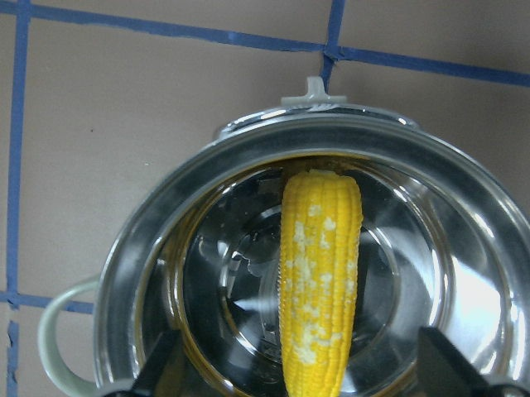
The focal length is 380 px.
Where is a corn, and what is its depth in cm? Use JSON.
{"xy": [320, 204], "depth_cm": 22.2}
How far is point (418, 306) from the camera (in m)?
0.275
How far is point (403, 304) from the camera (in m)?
0.281
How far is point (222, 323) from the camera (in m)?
0.280
